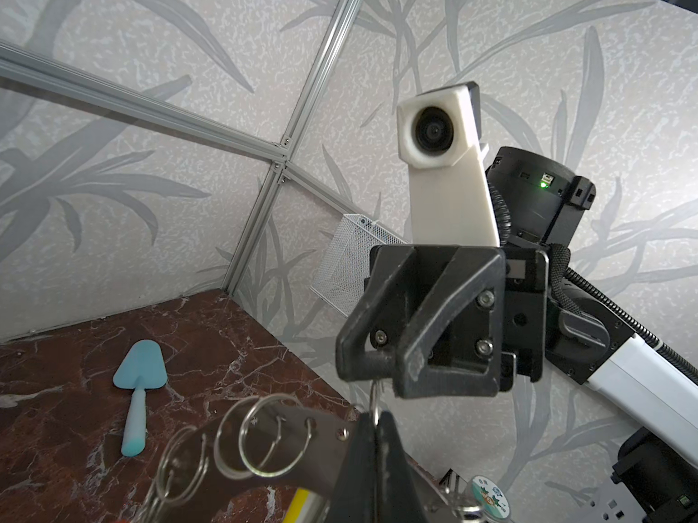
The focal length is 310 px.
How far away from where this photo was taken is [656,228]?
50.4 centimetres

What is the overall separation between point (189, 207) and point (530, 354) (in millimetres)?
698

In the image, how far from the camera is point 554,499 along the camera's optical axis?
62.0 cm

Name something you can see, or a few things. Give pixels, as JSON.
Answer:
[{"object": "keyring", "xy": [277, 437]}]

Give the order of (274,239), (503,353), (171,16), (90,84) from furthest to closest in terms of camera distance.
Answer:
(274,239) > (171,16) > (90,84) > (503,353)

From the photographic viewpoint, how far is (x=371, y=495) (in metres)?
0.07

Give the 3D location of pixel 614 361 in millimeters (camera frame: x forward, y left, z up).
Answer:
(221, -206, -73)

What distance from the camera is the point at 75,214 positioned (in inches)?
20.46

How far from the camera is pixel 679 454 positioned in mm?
247

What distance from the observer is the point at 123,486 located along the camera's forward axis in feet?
1.40

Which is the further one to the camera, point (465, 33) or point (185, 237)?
point (185, 237)

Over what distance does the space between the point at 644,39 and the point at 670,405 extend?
596 mm

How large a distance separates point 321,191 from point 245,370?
416 mm

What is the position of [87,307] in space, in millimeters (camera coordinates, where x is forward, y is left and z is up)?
(616, 482, -79)

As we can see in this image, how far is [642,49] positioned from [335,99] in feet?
1.98

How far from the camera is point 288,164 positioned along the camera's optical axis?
2.601ft

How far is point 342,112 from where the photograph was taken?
2.420 ft

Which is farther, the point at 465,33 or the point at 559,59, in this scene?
the point at 465,33
